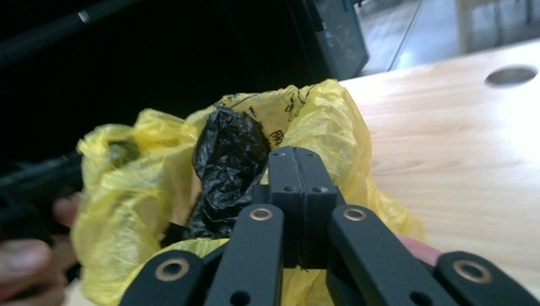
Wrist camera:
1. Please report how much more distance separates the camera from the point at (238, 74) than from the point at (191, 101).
21.4 centimetres
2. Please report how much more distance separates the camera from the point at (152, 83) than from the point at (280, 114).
97.1 centimetres
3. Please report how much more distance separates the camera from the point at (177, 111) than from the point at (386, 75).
80.0 centimetres
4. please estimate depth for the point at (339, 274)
7.4 centimetres
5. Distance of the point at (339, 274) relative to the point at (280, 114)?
16.0 centimetres
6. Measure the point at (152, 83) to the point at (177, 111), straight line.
17.1 centimetres
